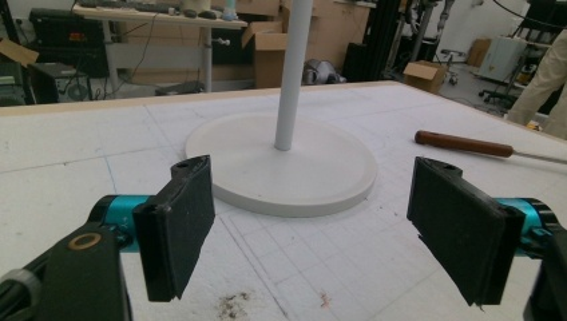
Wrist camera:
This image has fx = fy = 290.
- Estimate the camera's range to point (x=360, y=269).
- about 207 mm
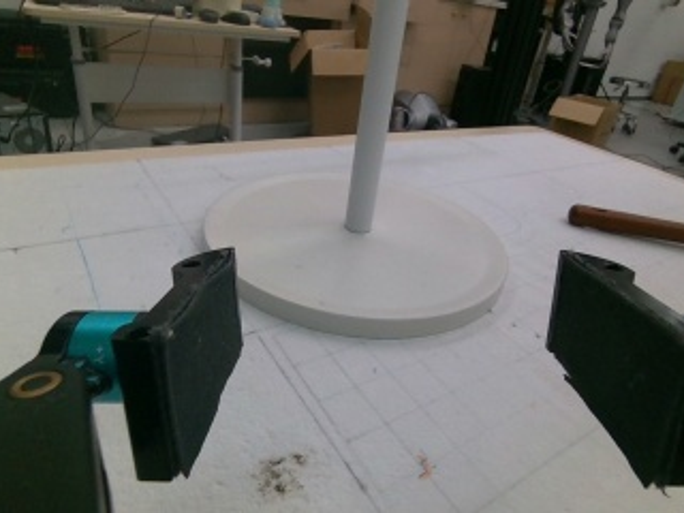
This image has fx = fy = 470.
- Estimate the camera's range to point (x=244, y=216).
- about 328 mm
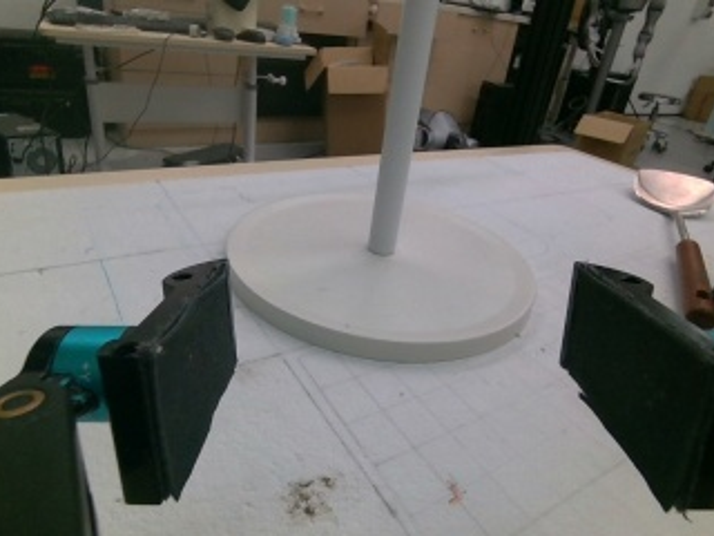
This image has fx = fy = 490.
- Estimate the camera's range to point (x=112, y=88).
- about 1815 mm
